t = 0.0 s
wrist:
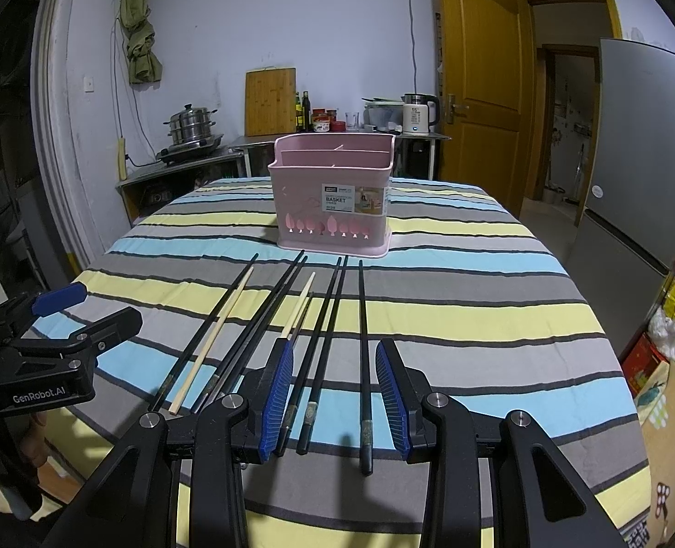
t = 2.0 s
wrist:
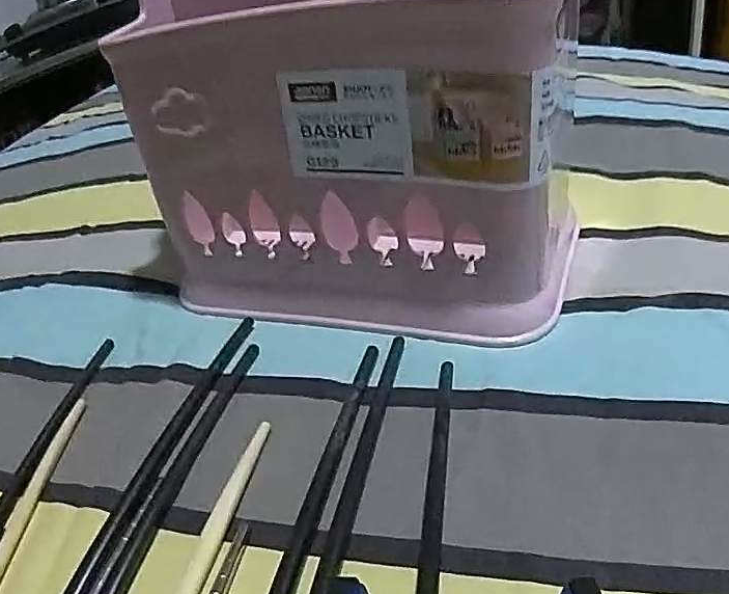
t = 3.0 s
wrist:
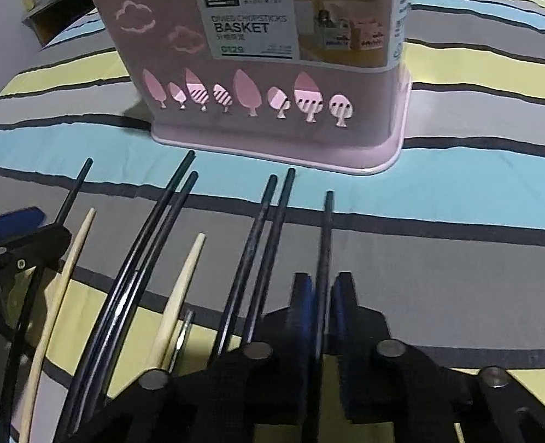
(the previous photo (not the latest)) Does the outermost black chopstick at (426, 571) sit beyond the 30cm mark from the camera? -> no
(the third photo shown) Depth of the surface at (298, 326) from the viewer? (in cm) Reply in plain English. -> The surface at (298, 326) is at a depth of 8.8cm.
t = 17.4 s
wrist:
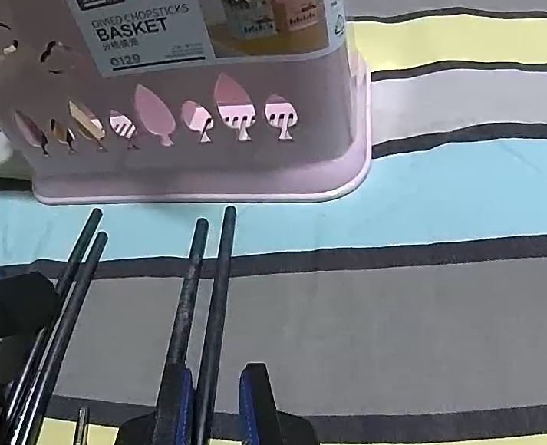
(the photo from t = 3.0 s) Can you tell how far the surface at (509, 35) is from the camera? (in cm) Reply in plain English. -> The camera is separated from the surface at (509, 35) by 18.5cm.
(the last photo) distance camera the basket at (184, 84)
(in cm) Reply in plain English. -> The camera's distance to the basket at (184, 84) comes out to 13.7cm.
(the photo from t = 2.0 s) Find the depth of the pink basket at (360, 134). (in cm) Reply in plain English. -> The pink basket at (360, 134) appears at a camera distance of 17.7cm.
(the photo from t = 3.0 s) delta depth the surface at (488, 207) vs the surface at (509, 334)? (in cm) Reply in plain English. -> Relative to the surface at (509, 334), the surface at (488, 207) is further back by 2.7cm.
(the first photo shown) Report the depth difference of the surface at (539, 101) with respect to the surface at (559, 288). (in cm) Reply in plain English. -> Relative to the surface at (559, 288), the surface at (539, 101) is further back by 180.6cm.
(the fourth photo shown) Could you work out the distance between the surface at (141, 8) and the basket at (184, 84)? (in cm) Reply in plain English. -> Straight-line distance, the surface at (141, 8) to the basket at (184, 84): 2.8cm.
